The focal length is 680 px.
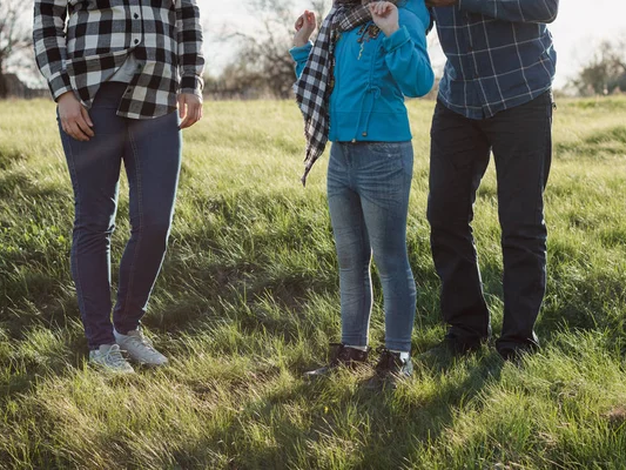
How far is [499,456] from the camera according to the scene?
7.10 ft

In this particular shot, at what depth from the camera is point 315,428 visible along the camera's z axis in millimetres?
2483

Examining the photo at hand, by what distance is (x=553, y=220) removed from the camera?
462 cm

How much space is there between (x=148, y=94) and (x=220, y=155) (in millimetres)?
3427

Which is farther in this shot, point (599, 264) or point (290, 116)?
point (290, 116)

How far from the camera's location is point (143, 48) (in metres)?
2.96

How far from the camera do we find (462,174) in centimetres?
311

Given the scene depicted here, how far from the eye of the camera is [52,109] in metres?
12.2

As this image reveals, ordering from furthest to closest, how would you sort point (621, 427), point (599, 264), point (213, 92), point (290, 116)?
1. point (213, 92)
2. point (290, 116)
3. point (599, 264)
4. point (621, 427)

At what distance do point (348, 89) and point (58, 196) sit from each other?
3225mm

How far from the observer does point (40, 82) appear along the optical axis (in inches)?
965

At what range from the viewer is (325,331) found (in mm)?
3457

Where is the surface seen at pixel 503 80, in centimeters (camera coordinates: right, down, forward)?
(81, -65, 290)

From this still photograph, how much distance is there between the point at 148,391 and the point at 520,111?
6.37 feet

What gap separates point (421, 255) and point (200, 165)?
2.53 metres

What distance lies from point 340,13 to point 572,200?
3017 millimetres

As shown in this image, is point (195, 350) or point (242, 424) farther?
point (195, 350)

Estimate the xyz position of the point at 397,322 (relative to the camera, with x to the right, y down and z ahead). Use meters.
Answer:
(0.35, 0.36, 2.82)

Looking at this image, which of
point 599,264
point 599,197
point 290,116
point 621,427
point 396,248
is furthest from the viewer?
point 290,116

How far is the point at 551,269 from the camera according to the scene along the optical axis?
3921 millimetres

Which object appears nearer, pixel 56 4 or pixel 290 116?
pixel 56 4

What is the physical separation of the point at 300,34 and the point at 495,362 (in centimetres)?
165

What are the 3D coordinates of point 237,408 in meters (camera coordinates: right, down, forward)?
(-0.29, 0.68, 2.66)
